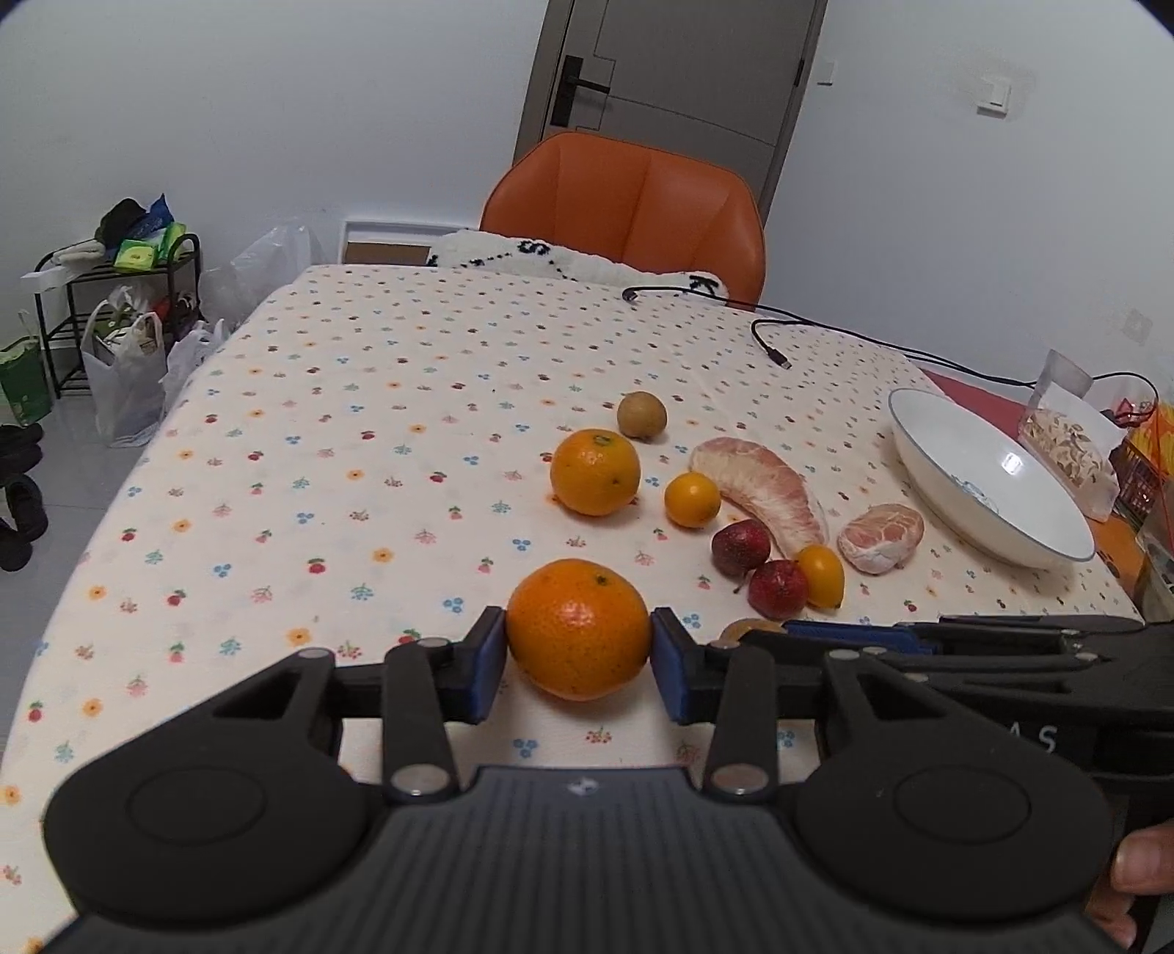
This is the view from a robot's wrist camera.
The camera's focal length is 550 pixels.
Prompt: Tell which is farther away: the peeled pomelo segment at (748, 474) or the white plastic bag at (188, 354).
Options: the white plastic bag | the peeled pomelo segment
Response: the white plastic bag

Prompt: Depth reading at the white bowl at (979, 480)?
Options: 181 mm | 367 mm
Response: 367 mm

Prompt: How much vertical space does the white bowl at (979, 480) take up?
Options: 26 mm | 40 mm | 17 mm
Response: 40 mm

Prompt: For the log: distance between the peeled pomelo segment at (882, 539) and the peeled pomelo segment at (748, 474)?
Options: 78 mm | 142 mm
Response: 78 mm

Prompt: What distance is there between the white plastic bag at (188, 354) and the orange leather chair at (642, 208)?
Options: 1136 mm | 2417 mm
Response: 1136 mm

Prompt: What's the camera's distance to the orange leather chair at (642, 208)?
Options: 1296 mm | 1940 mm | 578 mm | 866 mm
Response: 866 mm

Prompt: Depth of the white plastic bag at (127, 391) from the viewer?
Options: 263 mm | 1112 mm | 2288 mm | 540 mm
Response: 1112 mm

